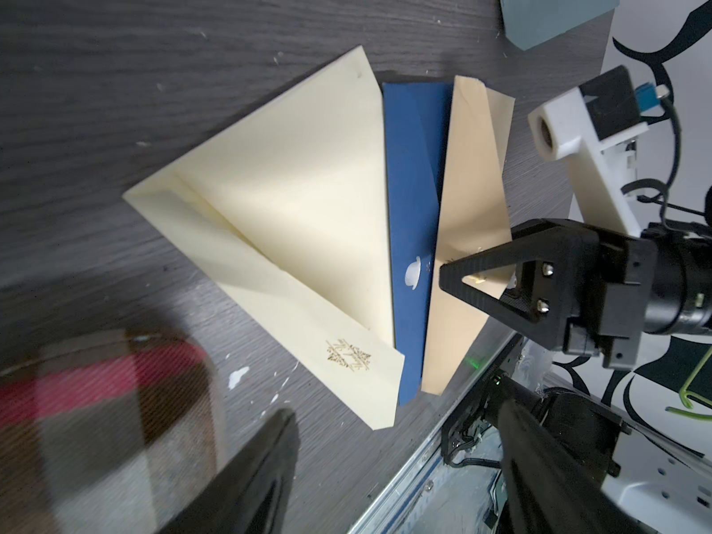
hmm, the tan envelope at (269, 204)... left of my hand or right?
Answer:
left
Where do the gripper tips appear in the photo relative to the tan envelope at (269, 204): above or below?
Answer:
below
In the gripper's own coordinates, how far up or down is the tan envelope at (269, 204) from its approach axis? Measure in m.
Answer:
0.051 up
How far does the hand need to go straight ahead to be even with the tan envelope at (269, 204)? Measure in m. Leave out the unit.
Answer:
0.055
